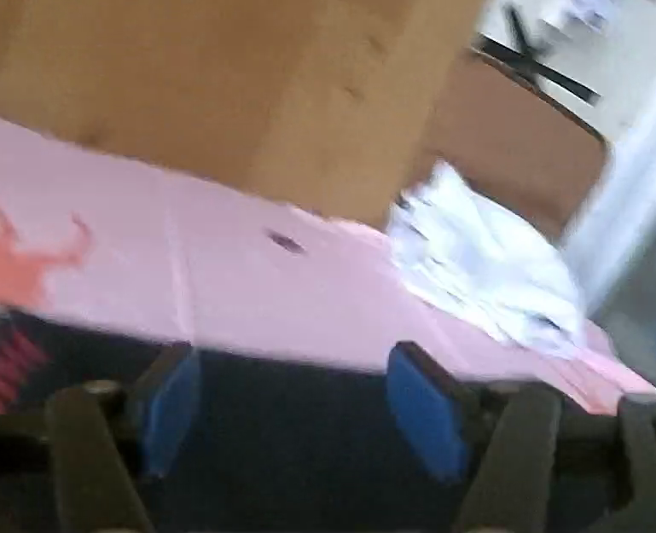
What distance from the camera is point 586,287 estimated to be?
0.930m

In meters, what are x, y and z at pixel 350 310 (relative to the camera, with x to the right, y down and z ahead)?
(0.018, 0.036, 0.516)

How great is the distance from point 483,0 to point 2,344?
61.4cm

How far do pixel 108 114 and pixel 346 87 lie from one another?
24.5 centimetres

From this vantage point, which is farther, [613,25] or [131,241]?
[613,25]

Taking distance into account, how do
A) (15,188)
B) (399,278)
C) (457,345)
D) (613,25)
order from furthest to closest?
1. (613,25)
2. (399,278)
3. (457,345)
4. (15,188)

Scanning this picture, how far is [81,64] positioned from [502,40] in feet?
1.540

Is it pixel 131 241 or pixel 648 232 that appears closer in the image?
pixel 131 241

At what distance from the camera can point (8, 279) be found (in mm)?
330

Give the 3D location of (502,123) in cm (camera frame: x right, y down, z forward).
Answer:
(21.3, -17.0, 73.7)

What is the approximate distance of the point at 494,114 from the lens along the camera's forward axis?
0.727 m

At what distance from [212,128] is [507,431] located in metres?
0.566

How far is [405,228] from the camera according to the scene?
0.676 meters

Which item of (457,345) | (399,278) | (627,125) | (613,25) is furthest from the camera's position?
(627,125)

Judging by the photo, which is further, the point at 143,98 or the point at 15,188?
the point at 143,98

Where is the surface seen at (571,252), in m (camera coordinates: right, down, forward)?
(0.373, -0.017, 0.928)

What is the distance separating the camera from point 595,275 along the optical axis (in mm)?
920

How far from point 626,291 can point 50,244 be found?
2.654 feet

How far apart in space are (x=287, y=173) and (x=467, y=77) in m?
0.231

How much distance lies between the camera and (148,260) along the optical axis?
433mm

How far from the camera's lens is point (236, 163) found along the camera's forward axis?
644 mm

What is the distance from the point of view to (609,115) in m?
0.824

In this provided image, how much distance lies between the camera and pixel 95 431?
0.087 metres
